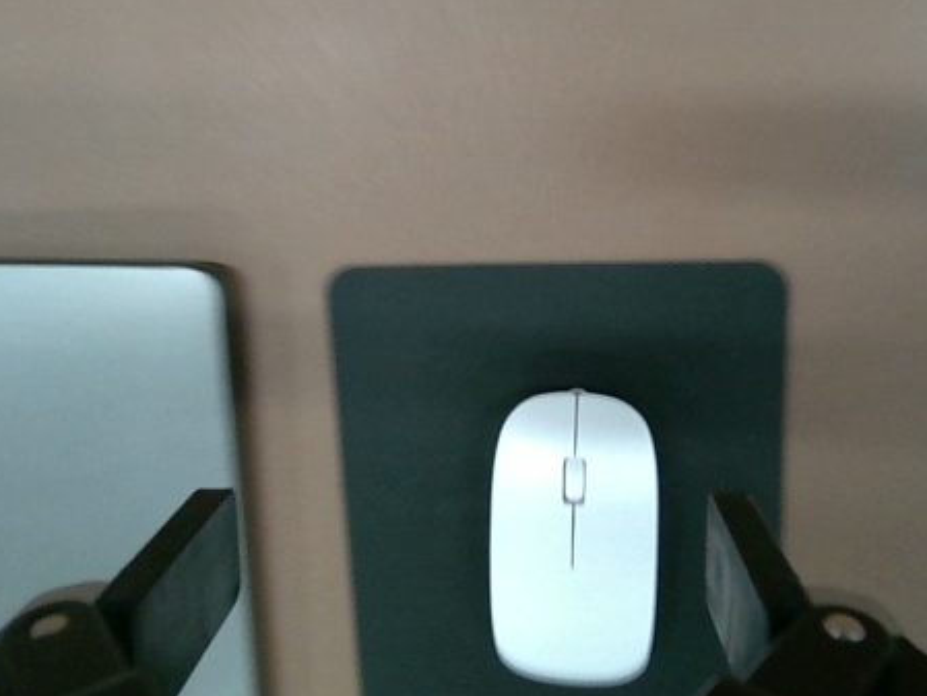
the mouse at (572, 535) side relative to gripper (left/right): right
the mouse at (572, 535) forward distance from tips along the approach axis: 11.2 cm
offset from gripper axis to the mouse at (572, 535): right by 2.8 cm and down by 5.5 cm
